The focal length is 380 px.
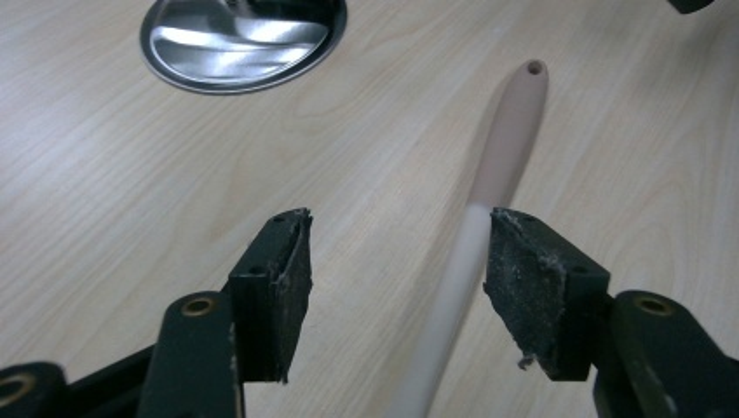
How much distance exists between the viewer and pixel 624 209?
0.633 feet

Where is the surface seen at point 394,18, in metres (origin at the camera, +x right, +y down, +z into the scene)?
(0.018, -0.137, 0.270)

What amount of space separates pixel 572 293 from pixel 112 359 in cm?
18.3

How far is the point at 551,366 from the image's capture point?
73mm

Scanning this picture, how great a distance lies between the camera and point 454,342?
0.164m

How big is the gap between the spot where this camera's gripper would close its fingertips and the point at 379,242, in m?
0.074

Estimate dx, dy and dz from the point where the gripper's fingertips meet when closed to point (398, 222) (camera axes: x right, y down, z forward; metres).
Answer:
(0.005, -0.001, 0.079)

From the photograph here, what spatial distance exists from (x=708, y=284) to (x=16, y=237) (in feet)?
1.111

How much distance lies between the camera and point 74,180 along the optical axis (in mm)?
209

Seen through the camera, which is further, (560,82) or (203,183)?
(560,82)

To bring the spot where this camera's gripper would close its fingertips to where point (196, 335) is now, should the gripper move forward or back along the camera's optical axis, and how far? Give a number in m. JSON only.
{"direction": "back", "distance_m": 0.053}

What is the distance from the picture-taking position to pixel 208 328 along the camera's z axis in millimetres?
62

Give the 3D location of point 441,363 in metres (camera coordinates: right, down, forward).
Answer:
(0.031, 0.065, 0.160)

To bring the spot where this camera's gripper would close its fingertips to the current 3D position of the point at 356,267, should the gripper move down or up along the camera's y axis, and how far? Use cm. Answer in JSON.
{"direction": "down", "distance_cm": 2.0}

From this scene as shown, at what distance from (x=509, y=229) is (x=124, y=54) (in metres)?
0.284

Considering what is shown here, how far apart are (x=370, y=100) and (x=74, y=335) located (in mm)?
193

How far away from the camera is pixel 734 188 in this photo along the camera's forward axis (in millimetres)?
198

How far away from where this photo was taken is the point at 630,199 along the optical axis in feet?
0.642

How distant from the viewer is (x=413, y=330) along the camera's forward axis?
0.547 ft

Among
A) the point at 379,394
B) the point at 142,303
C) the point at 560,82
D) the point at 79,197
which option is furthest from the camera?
the point at 560,82

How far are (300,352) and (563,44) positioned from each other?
25.3 centimetres

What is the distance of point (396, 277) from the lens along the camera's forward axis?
179mm

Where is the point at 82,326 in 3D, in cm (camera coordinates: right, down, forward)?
(-13.0, 5.3, 17.0)

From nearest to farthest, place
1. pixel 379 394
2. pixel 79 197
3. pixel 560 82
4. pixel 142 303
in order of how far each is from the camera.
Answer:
pixel 379 394, pixel 142 303, pixel 79 197, pixel 560 82

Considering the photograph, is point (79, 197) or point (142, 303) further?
point (79, 197)

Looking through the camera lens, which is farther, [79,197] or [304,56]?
[304,56]
